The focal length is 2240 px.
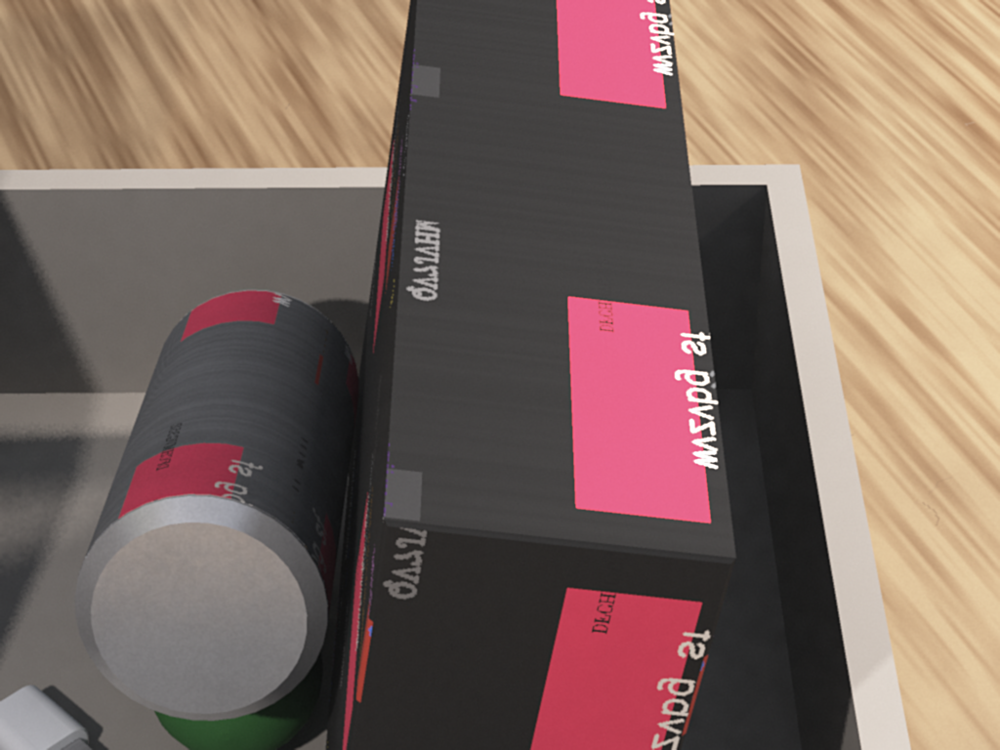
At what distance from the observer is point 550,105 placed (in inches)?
18.85

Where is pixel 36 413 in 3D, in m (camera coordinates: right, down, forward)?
(-0.136, 0.011, 0.655)

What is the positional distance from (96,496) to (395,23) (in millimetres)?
282

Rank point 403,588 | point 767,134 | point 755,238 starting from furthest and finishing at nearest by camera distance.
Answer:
point 767,134
point 755,238
point 403,588

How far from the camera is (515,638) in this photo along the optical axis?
0.384m

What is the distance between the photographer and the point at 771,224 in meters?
0.606

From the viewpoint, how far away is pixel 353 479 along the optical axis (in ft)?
1.875

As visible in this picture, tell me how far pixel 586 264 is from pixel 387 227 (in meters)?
0.108

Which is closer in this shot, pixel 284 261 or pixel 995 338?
pixel 284 261

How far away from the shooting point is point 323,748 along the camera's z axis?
0.551 m

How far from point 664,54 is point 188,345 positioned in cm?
13.8

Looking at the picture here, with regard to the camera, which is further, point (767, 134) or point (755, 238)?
point (767, 134)

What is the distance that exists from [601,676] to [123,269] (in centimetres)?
28.7

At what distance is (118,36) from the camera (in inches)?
32.92

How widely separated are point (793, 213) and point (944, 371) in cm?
9.6

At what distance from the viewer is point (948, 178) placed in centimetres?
75.5

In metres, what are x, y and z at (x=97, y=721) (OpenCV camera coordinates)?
(-0.101, 0.086, 0.559)

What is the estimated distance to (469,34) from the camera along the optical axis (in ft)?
1.633

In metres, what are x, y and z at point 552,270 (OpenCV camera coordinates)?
(0.010, -0.020, 0.431)

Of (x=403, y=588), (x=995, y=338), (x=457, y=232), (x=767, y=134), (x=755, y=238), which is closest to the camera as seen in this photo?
(x=403, y=588)

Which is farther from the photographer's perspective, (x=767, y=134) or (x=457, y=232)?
(x=767, y=134)

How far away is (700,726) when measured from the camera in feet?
1.823

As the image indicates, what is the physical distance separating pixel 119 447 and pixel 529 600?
0.289 m
